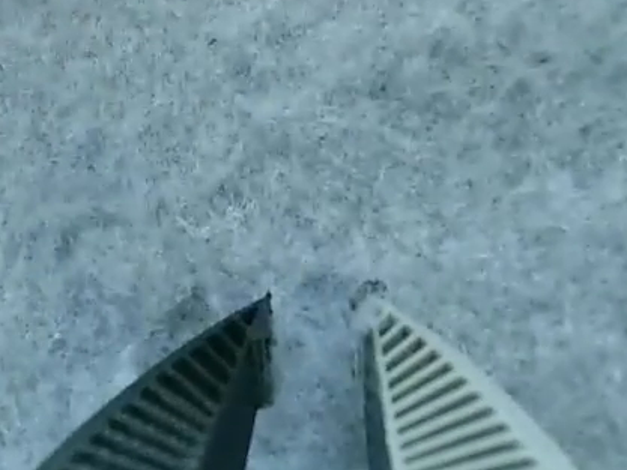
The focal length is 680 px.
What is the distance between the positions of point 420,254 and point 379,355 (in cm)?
2.2

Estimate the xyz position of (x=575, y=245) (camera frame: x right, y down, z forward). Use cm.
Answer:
(4.3, 0.2, 11.4)

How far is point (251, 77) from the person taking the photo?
0.445 ft

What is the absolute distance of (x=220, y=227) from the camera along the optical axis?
13.9cm

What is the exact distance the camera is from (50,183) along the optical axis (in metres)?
0.156

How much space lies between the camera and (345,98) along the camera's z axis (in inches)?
5.06

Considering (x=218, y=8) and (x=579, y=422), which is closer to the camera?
(x=579, y=422)

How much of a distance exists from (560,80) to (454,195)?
26 millimetres

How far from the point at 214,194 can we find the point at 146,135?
21mm

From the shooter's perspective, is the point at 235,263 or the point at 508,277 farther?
the point at 235,263

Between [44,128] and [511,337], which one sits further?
[44,128]

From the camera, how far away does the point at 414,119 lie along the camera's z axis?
12.3 cm

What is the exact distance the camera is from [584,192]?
0.113 metres

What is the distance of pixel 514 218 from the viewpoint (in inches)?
4.62

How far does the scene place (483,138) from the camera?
119 mm

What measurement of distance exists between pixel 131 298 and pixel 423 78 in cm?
7.7

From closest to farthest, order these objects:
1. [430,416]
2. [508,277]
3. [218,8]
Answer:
[430,416]
[508,277]
[218,8]

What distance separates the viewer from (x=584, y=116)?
0.370 feet

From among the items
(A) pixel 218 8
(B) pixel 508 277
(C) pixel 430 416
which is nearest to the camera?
(C) pixel 430 416

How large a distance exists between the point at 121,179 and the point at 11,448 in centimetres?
7.1

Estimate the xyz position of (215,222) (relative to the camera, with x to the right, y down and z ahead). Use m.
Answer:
(-0.020, -0.002, 0.140)

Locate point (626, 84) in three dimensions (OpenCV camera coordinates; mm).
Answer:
(50, -24, 110)

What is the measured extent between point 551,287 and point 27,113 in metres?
0.121
